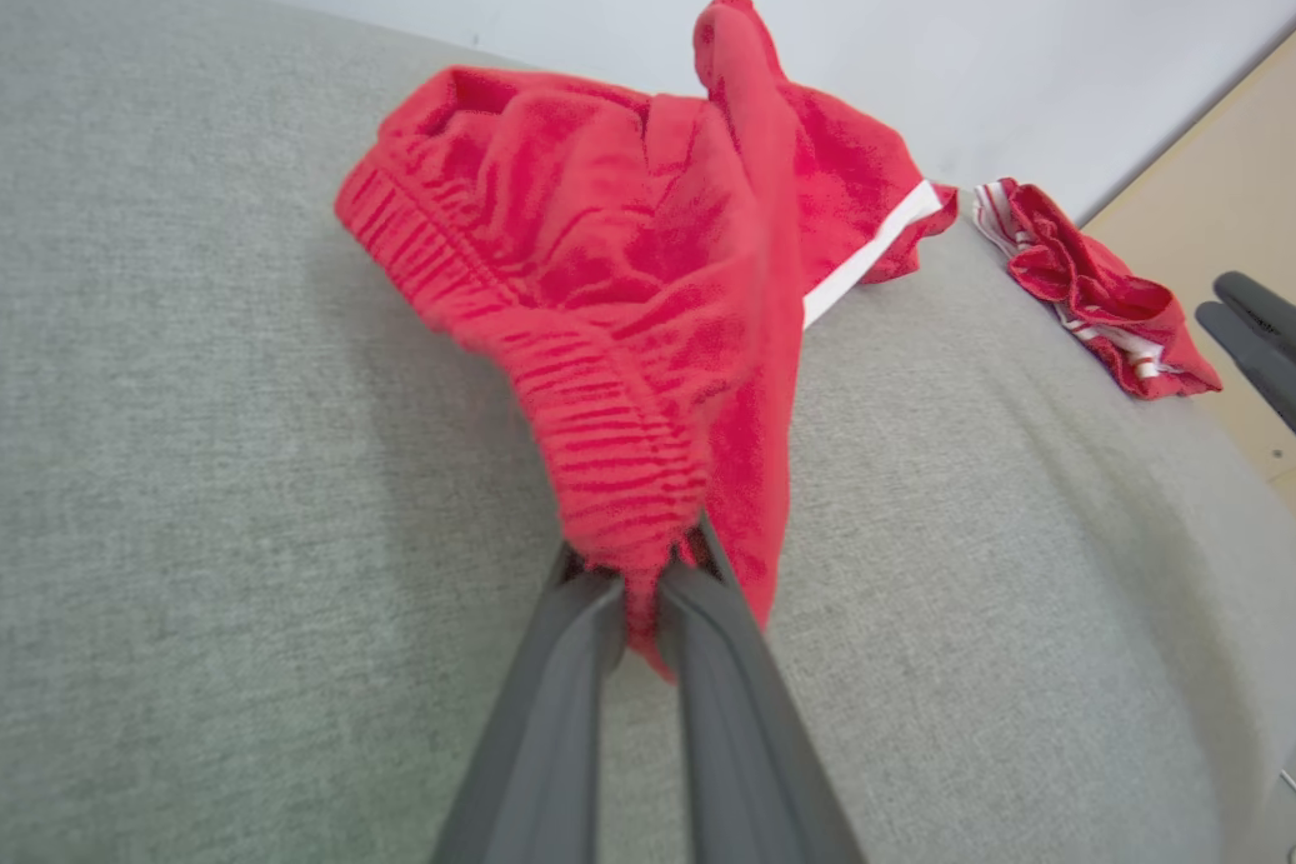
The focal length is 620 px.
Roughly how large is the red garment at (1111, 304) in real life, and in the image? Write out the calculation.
Actual span ~ 20.9 cm
Edges: (992, 184), (1198, 392)
Apparent span = sqrt((1198 - 992)**2 + (392 - 184)**2) = 293 px
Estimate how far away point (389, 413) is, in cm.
13.6
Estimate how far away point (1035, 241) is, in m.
0.41
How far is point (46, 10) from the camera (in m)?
0.19
